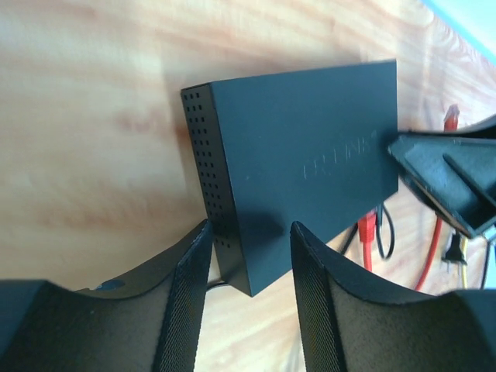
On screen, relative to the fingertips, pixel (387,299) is lower.
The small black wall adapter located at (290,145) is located 5 cm from the end effector's fingertips.
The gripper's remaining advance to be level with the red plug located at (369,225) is 5 cm.
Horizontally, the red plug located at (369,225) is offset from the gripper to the right.
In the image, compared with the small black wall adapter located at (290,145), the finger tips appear lower.
